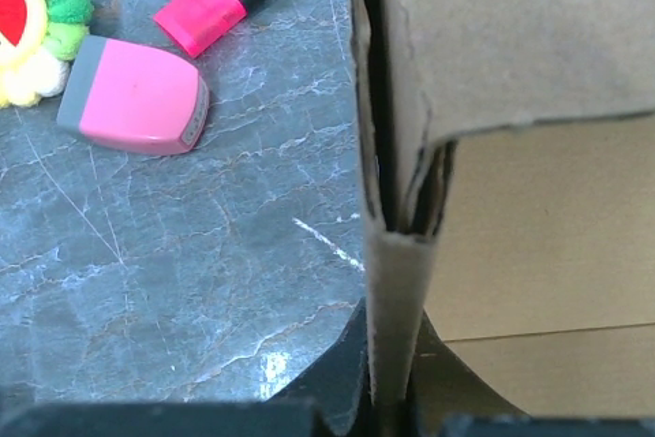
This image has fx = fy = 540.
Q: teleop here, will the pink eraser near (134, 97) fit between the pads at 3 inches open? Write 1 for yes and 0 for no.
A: 1
